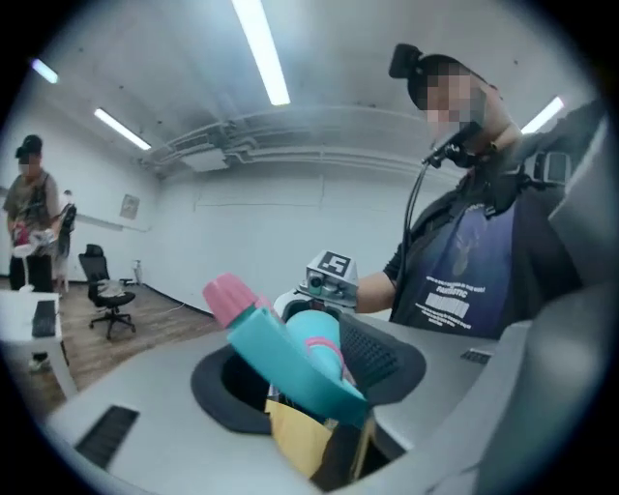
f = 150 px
Question: How far does the spot at column 329, row 218 lie from the point of view of this shot? (in meters) A rough figure will do.
Answer: 2.4

Question: In terms of depth, which comes first from the camera: the spot at column 185, row 152 or the spot at column 340, row 302?
Answer: spot at column 340, row 302

Question: Estimate the camera's range to the spot at column 200, row 235. (in meters) A rough figure will do.
Answer: 2.6

